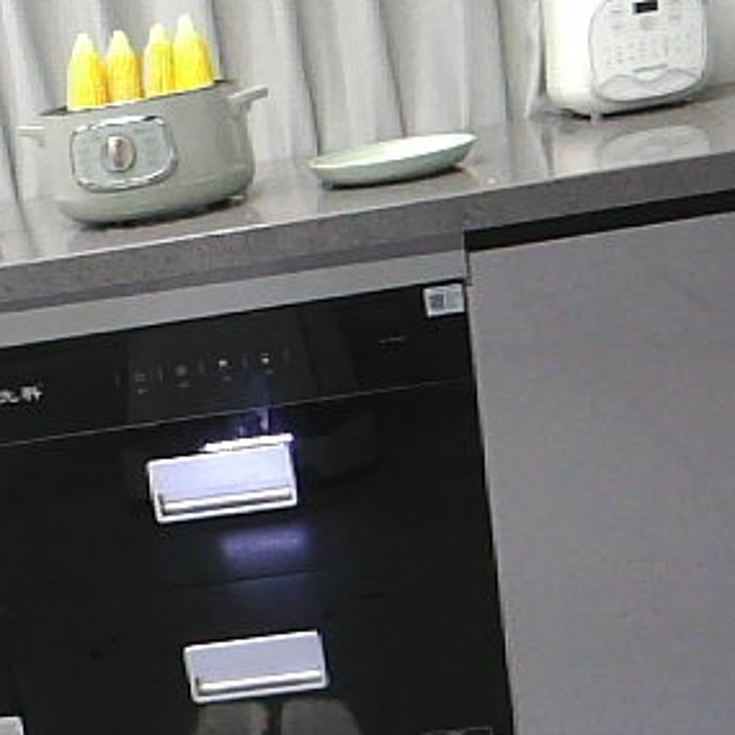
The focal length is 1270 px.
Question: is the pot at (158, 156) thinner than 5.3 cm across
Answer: Nope

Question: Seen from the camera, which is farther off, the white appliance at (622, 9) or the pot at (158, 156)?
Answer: Looks like the white appliance.

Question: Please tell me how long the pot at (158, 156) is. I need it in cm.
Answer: Roughly 23.4 cm at its longest.

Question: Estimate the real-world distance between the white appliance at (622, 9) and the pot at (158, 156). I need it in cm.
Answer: The distance is about 65.3 cm.

